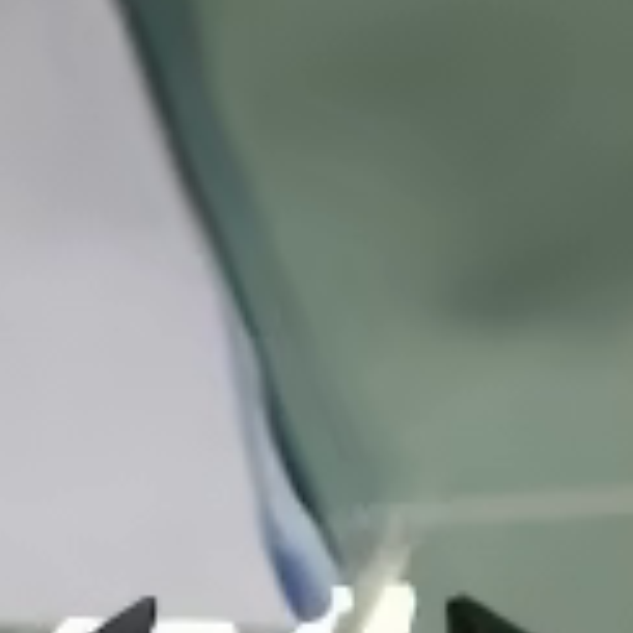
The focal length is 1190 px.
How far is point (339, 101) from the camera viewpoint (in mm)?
197

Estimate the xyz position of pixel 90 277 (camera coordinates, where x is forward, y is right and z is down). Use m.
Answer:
(0.234, -0.044, -0.008)

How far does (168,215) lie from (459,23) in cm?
6.6

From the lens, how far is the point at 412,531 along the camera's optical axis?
0.23m

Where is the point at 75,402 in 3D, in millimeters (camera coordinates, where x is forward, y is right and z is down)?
(250, -51, 18)

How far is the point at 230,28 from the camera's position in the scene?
0.659 ft

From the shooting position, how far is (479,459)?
0.693 feet

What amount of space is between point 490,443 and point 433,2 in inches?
2.96

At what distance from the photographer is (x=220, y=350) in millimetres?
227

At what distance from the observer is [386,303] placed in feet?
0.68

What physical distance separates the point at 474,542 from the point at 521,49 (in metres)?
0.09

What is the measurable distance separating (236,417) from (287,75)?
69mm

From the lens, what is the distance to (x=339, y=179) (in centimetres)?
20.2

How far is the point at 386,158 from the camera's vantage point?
0.20 metres

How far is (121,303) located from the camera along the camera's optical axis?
233 millimetres

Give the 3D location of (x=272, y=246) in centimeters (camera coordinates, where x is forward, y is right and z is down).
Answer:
(21.3, -0.8, -1.2)

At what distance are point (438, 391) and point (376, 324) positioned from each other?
1.6 cm

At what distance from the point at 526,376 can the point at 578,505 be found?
26 millimetres
